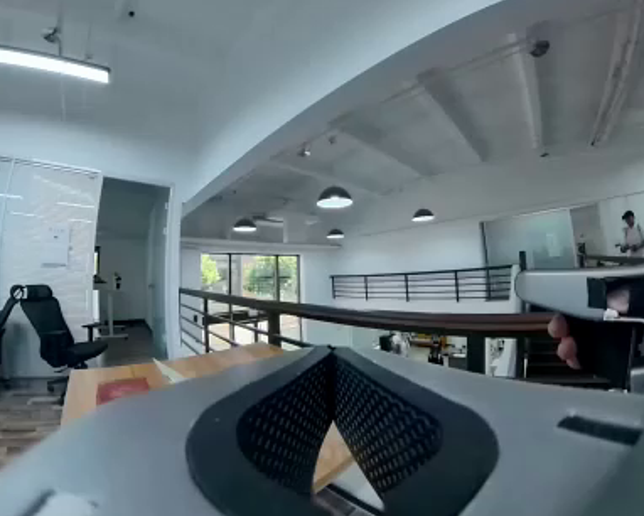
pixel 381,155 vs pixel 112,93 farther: Pixel 381,155.
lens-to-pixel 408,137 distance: 4.31 m.
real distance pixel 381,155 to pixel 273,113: 3.90 m.
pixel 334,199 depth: 3.42 m.
